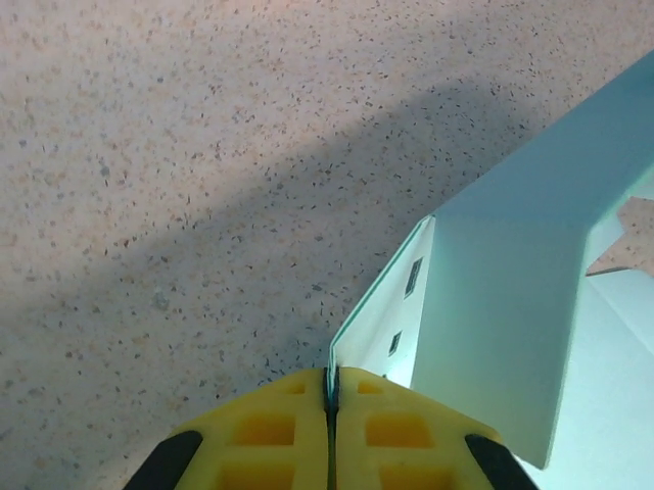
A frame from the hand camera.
1. How far is pixel (265, 328) away from pixel (325, 395)? Measure in millimeters. Number only.
114
2. How far is pixel (105, 106) away from pixel (176, 352)? Measure in millimeters. Number only.
133
3. How far is pixel (545, 249) away from pixel (589, 31)? Measure in millimeters. Number only.
332
4. From the camera, how far is pixel (265, 328)? Measure in millimeters. Number only.
185
5. Tell me how far into the scene pixel (176, 352) sits, measured from the camera. Measure in millimeters. Number only.
172
